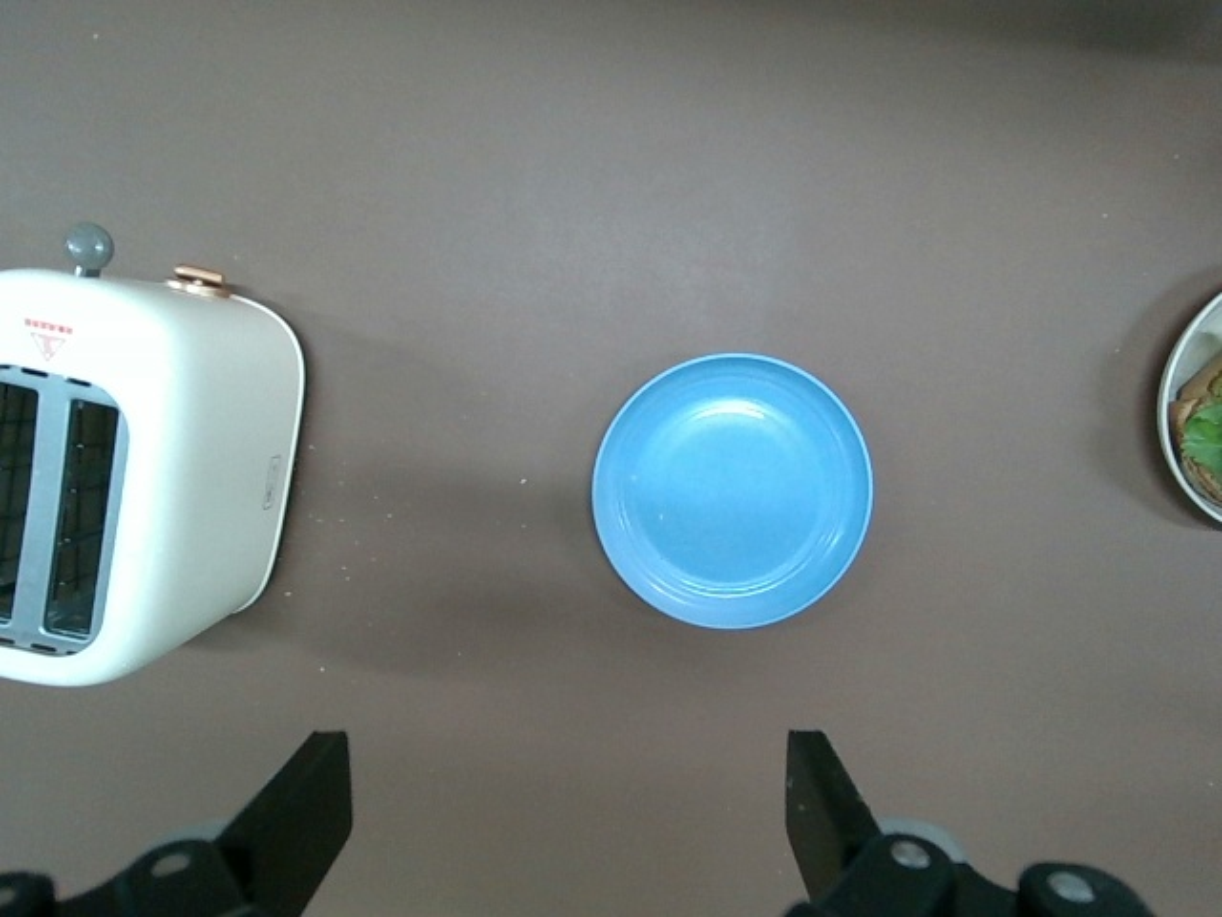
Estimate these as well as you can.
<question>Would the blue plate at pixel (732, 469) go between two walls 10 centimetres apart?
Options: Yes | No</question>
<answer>No</answer>
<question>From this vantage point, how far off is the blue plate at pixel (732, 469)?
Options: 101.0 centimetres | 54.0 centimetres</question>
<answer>54.0 centimetres</answer>
